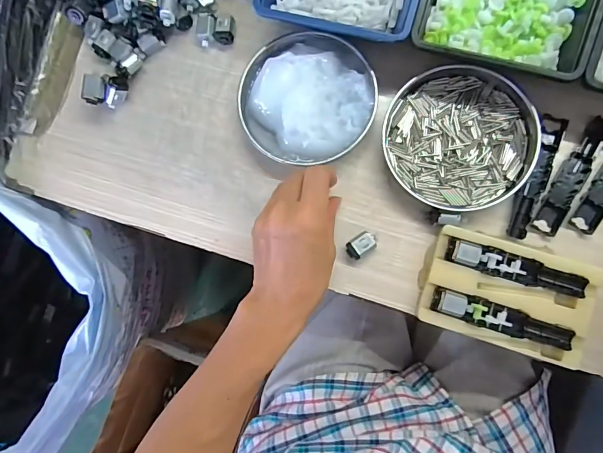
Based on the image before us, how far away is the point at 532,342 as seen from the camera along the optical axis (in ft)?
1.093

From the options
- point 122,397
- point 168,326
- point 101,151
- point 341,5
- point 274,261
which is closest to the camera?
point 274,261

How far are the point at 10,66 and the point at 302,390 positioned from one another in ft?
1.516

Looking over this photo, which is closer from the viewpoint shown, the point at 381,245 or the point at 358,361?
the point at 381,245

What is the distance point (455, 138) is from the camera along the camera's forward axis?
1.216 ft

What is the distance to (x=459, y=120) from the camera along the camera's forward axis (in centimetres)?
37.1

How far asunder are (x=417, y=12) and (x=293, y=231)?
0.722ft

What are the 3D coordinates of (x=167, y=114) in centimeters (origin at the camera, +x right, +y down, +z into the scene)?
(-14.0, -11.7, 41.8)

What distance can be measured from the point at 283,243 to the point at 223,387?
122 mm

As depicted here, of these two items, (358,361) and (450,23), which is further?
(358,361)

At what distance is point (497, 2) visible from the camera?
338mm

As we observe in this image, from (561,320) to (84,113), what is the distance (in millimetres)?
505

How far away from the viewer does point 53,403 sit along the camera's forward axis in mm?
415

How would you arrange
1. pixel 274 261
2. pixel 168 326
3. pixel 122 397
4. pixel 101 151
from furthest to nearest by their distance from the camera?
1. pixel 168 326
2. pixel 122 397
3. pixel 101 151
4. pixel 274 261

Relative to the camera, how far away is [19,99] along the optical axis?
42.6 cm

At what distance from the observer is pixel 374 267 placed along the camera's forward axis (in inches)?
14.74

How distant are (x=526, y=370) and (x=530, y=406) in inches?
1.45

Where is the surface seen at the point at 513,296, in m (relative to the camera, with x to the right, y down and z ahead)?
(0.185, 0.061, 0.337)

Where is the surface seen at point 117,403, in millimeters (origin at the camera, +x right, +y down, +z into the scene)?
(-311, 300, 682)

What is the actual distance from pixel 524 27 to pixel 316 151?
217 mm

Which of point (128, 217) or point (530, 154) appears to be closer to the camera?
point (530, 154)

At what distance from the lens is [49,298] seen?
58.0 cm

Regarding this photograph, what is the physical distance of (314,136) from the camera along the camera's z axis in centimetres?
37.9
